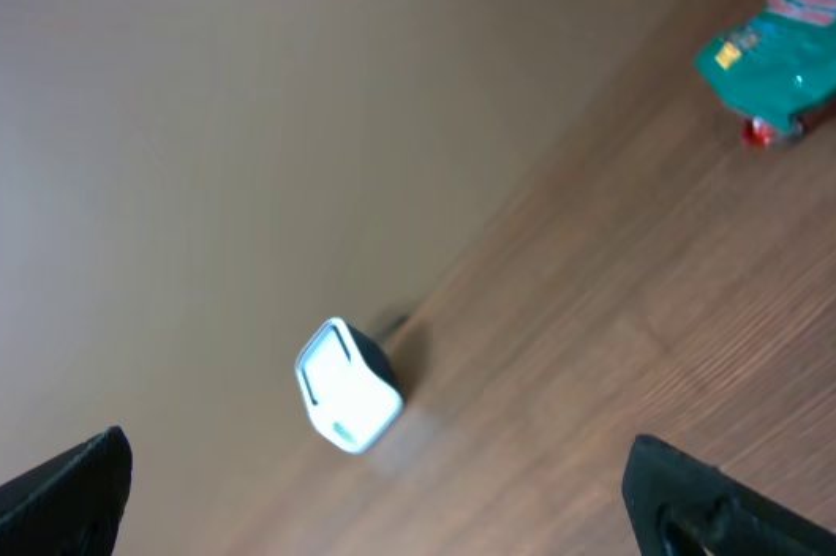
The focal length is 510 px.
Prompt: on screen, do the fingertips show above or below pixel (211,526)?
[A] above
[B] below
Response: A

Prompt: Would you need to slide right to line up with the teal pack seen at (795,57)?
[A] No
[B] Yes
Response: B

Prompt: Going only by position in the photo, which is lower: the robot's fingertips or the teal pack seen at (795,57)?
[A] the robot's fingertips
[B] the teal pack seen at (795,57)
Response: A

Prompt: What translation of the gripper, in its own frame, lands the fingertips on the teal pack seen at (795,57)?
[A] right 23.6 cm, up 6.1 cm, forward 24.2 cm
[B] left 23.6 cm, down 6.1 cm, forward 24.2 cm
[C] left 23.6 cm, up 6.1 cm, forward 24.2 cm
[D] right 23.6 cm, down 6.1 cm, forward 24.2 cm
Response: A

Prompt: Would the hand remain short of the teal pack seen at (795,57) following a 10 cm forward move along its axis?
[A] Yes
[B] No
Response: A

